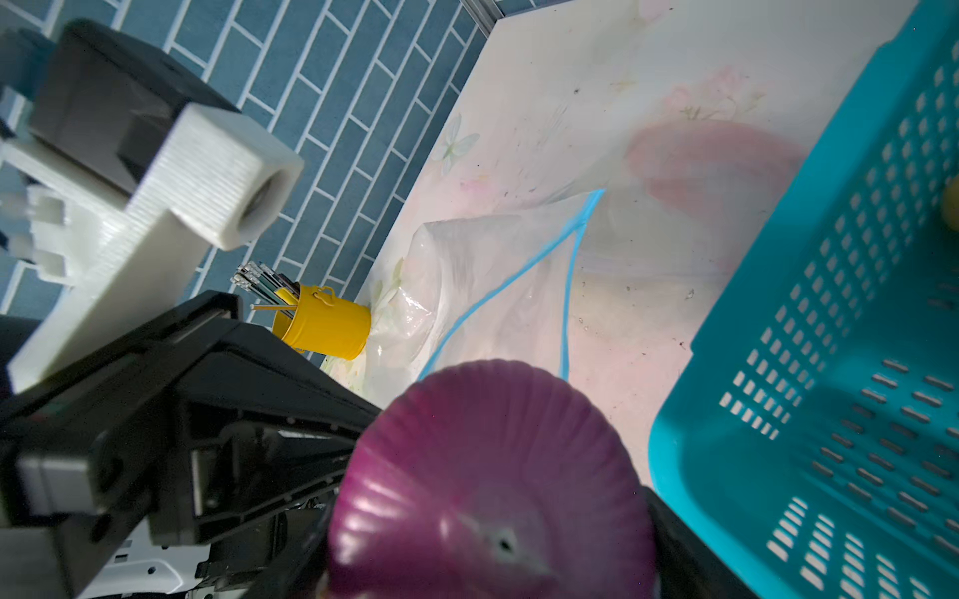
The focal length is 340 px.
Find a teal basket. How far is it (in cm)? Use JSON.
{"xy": [804, 444], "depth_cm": 19.3}
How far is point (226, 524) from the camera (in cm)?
12.1
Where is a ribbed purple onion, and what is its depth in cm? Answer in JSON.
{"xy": [491, 500], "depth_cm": 6.3}
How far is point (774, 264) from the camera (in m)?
0.142
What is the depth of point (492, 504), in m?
0.063
